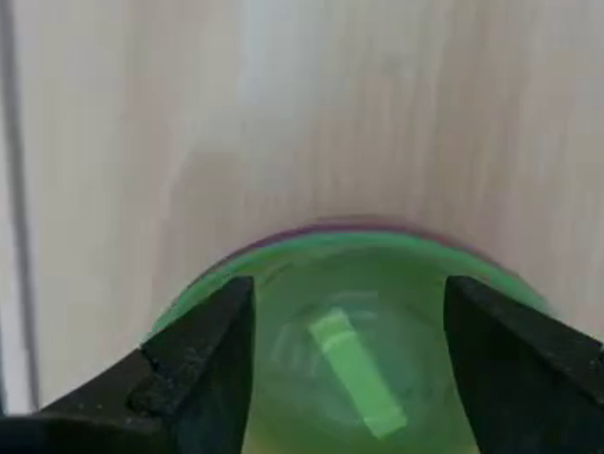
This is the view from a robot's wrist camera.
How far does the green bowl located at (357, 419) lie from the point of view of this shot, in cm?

Around 16.1cm.

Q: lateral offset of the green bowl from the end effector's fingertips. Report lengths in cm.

It comes to 0.6cm right.

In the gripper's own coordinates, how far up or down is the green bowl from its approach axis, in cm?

Approximately 5.7cm down.

